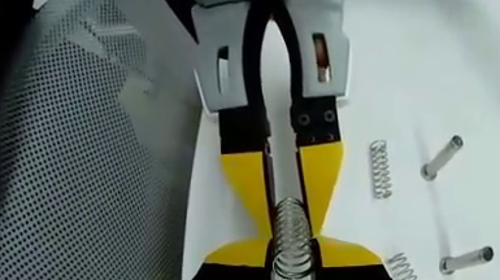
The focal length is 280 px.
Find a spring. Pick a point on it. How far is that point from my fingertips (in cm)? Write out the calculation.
Where the fingertips would meet: pixel (291, 243), depth ≈ 12.5 cm
Spring: pixel (291, 227), depth ≈ 12.2 cm
Forward = object depth - fingertip depth = 12.2 - 12.5 = -0.3 cm
Right of the fingertips ≈ 0.0 cm
Down from the fingertips ≈ -1.0 cm
Total distance = √(forward² + right² + down²) = √((-0.3)² + 0.0² + (-1.0)²) = 1.0 cm
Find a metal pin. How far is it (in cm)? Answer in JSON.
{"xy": [430, 169], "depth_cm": 21.8}
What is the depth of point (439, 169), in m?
0.212
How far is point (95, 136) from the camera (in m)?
0.173
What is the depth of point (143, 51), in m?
0.233
